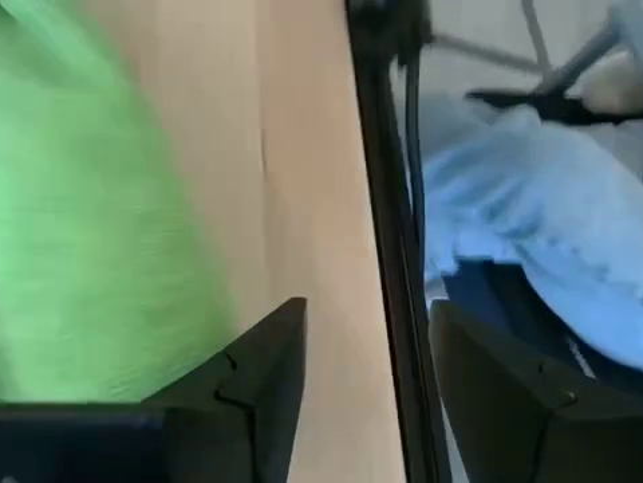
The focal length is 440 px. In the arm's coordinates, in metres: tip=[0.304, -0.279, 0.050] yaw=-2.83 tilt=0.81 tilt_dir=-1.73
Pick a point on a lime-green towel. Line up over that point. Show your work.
Lime-green towel: pixel (67, 299)
Going straight down, the gripper lands at: (288, 350)
Offset right in the picture ≈ -0.075 m
Offset up in the picture ≈ 0.012 m
Picture right, in the arm's axes = (cos(yaw), sin(yaw)) = (cos(-2.83), sin(-2.83)) = (-0.952, -0.307)
Picture up, in the arm's axes = (-sin(yaw), cos(yaw)) = (0.307, -0.952)
Move = offset right * picture right + offset up * picture up = -0.075 * (-0.952, -0.307) + 0.012 * (0.307, -0.952) = (0.075, 0.012) m
New position = tip + move = (0.304, -0.279) + (0.075, 0.012) = (0.379, -0.267) m
Length of the move = sqrt(0.075^2 + 0.012^2) = 0.076 m
Lined up before moving (within 0.02 m)? 0.076 >= 0.02, so no
